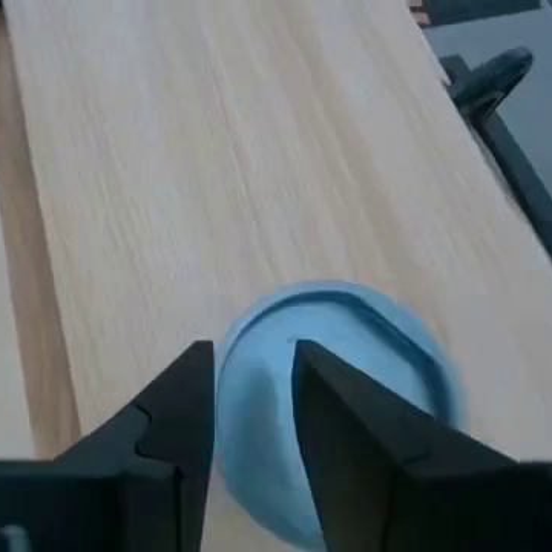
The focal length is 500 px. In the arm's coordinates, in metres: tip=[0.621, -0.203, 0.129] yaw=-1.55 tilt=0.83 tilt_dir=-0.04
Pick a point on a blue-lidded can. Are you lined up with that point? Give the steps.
Blue-lidded can: at (266, 414)
Going straight down, the gripper lands at: (238, 396)
Gap right in the image: about 0.007 m
Gap up in the image: about -0.005 m
Image right, in the arm's axes = (cos(yaw), sin(yaw)) = (cos(-1.55), sin(-1.55)) = (0.021, -1.000)
Image up, in the arm's axes = (-sin(yaw), cos(yaw)) = (1.000, 0.021)
Move = gap right * image right + gap up * image up = 0.007 * (0.021, -1.000) + (-0.005) * (1.000, 0.021) = (-0.005, -0.007) m
New position = tip + move = (0.621, -0.203) + (-0.005, -0.007) = (0.616, -0.210) m
Length of the move = sqrt((-0.005)^2 + (-0.007)^2) = 0.009 m
Lined up (within 0.02 m)? 0.009 < 0.02, so yes
